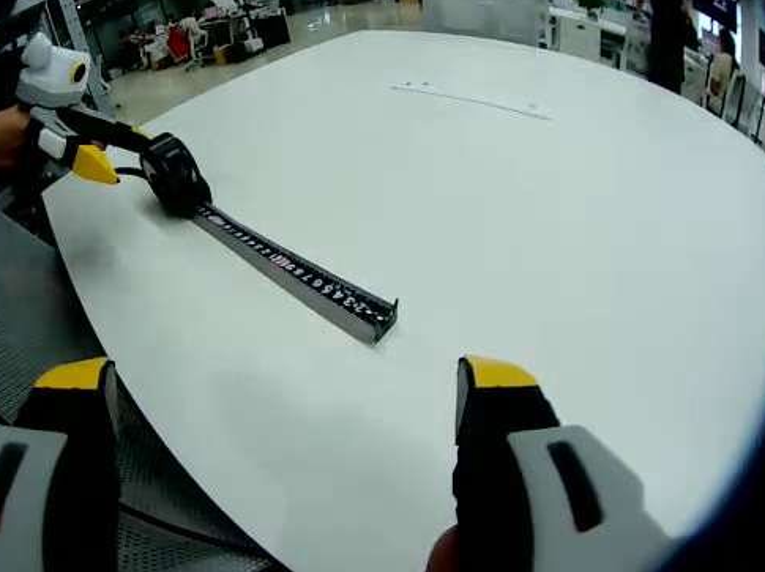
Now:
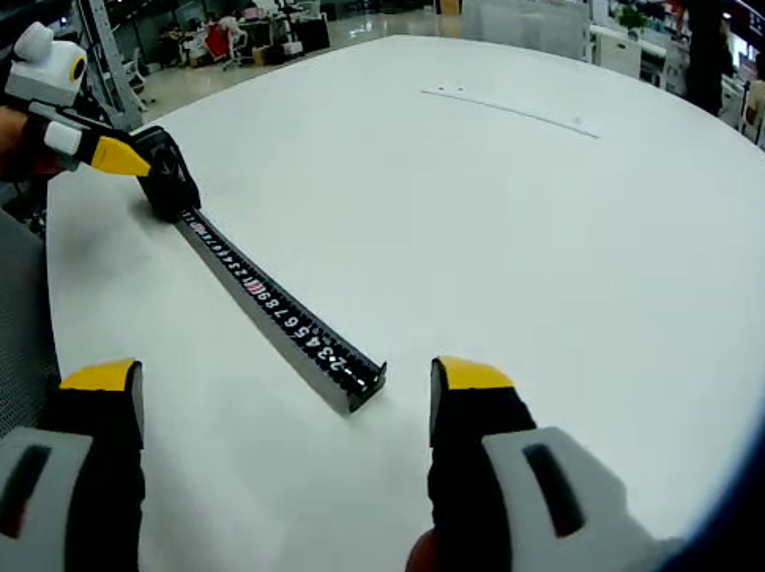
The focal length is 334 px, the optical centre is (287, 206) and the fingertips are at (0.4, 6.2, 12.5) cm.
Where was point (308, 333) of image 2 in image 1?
[332, 289]
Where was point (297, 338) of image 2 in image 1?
[325, 293]
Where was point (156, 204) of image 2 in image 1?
[171, 203]
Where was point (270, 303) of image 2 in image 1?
[297, 271]
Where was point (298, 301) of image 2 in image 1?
[320, 267]
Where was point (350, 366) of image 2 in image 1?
[370, 307]
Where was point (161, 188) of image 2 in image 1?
[176, 188]
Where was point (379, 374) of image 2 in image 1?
[392, 310]
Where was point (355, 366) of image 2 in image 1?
[373, 307]
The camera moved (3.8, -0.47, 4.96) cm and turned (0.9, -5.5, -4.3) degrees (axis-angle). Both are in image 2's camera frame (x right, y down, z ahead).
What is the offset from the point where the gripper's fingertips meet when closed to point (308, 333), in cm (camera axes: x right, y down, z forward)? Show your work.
In image 1: (332, 289)
Lens distortion: small
Without the rotation = (332, 289) rotated by (-0.9, 5.5, 4.3) degrees = (359, 300)
Disparity in x = 359 - 308 = 51 px
Pixels from centre = 359 - 287 = 72 px
Depth = (focal length × move right - pixels from centre × move ahead) / disparity = (334 × 3.8 - 72 × 4.96) / 51 = (1269.2 - 357.12) / 51 = 912.08 / 51 = 17.9 cm
Right of the camera ≈ 1.2 cm
Down from the camera ≈ 7.2 cm
Offset = (right, down, depth) - fingertips = (1.2, 7.2, 17.9) - (0.4, 6.2, 12.5) = (0.8, 1.0, 5.4) cm
Would closing now pinch that exact spot? no
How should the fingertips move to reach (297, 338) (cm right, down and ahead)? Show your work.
In image 1: (325, 293)
Lens distortion: small
Without the rotation = (325, 293) rotated by (-0.9, 5.5, 4.3) degrees = (351, 304)
Disparity in x = 351 - 297 = 54 px
Pixels from centre = 351 - 287 = 64 px
Depth = (focal length × move right - pixels from centre × move ahead) / disparity = (334 × 3.8 - 64 × 4.96) / 54 = (1269.2 - 317.44) / 54 = 951.76 / 54 = 17.6 cm
Right of the camera ≈ 0.5 cm
Down from the camera ≈ 7.3 cm
Offset = (right, down, depth) - fingertips = (0.5, 7.3, 17.6) - (0.4, 6.2, 12.5) = (0.1, 1.1, 5.1) cm
Would closing now pinch that exact spot? no
